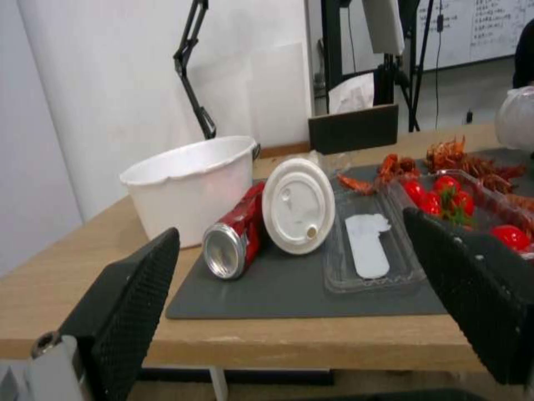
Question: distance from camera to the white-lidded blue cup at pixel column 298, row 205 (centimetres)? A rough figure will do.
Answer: 33 cm

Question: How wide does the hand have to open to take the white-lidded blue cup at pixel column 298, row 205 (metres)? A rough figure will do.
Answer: 0.09 m

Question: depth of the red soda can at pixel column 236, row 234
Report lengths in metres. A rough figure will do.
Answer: 0.31 m

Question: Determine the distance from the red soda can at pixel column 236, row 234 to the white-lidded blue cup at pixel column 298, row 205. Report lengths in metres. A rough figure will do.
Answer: 0.08 m

